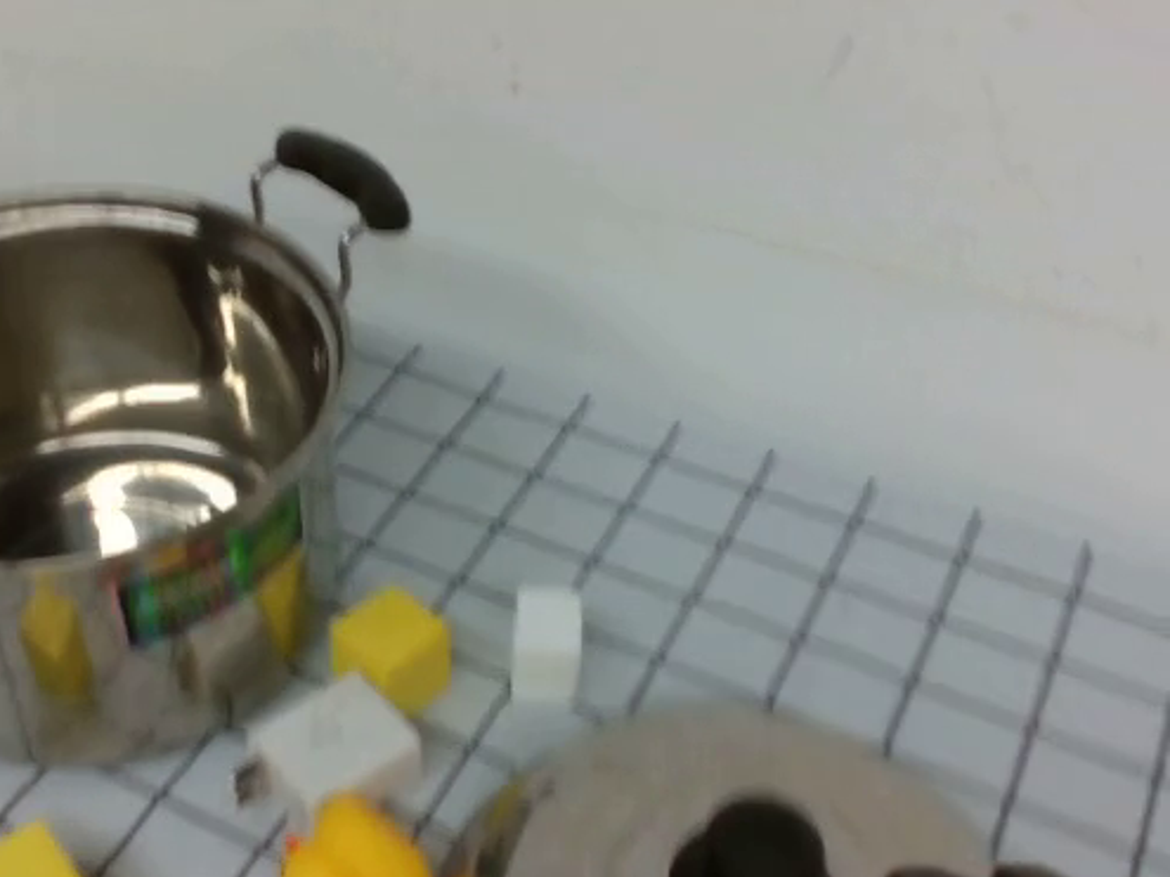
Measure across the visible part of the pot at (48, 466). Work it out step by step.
Real size: about 25.0 cm
Edges: (42, 195), (167, 746)
Size in the image = sqrt((167 - 42)^2 + (746 - 195)^2) = 565 px
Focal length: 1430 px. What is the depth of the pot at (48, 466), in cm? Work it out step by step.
Depth = focal length * real size / size in the image = 1430 * 25.0 / 565 = 63.3 cm
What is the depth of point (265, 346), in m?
0.63
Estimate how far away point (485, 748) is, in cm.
58.3
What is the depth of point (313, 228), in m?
0.77
